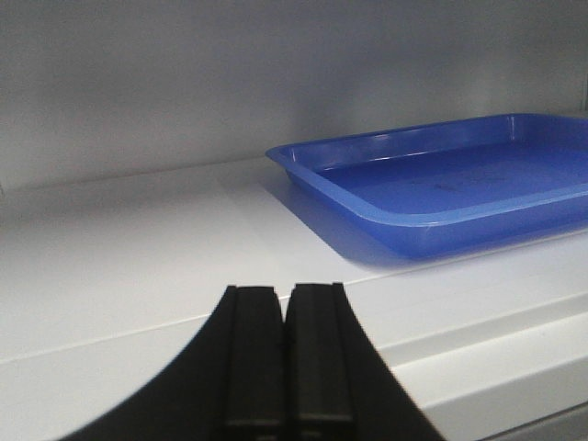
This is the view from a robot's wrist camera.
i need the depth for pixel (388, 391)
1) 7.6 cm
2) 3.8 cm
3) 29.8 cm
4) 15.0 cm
1) 7.6 cm

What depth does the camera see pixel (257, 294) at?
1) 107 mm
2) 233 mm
1) 107 mm

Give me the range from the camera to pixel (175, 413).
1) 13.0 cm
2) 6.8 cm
2) 6.8 cm

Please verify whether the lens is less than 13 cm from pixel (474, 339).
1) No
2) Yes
1) No

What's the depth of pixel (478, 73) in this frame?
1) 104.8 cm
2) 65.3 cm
2) 65.3 cm

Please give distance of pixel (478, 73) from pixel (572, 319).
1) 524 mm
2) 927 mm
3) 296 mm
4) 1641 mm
1) 524 mm

